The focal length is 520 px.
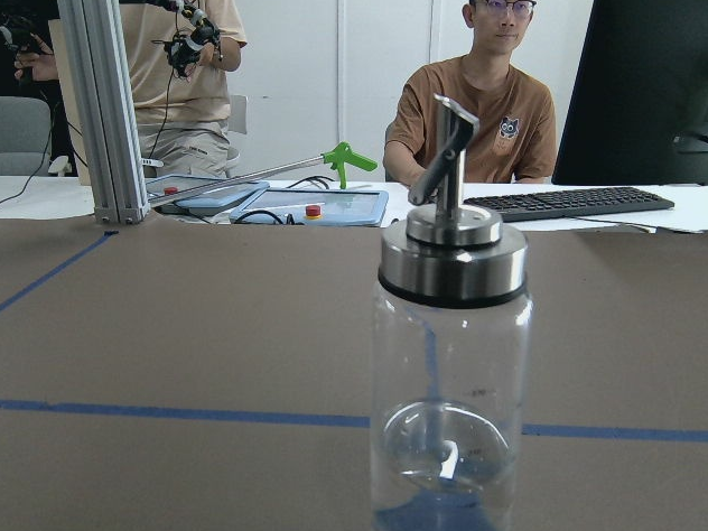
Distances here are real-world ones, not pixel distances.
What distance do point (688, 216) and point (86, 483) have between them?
3.919 feet

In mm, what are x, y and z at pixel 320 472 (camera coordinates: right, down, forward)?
(-19, 120, 300)

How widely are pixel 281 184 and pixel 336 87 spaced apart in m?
1.344

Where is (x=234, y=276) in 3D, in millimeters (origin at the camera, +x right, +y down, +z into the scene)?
(-129, 11, 559)

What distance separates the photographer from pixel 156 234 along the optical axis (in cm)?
67.5

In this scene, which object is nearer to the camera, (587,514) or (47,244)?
(587,514)

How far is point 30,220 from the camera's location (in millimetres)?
733

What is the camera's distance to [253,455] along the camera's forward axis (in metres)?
0.312

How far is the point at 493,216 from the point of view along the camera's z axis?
17.6cm

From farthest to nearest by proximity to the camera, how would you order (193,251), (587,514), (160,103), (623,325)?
(160,103) → (193,251) → (623,325) → (587,514)

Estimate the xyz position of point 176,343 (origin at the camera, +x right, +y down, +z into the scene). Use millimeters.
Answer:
(-148, 65, 432)

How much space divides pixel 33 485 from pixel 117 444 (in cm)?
4.7

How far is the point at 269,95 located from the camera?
251.2 centimetres

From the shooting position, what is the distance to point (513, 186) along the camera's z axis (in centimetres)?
134.0

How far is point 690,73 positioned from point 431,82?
912 millimetres

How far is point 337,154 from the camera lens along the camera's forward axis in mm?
1237

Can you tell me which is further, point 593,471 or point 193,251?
point 193,251

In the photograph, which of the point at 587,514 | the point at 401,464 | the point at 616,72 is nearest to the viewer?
the point at 401,464

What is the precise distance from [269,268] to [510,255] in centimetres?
43.7

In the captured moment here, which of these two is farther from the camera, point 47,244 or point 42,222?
point 42,222

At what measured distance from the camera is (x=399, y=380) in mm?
178

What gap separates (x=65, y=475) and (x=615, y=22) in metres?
0.776

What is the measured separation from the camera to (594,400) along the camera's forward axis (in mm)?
361
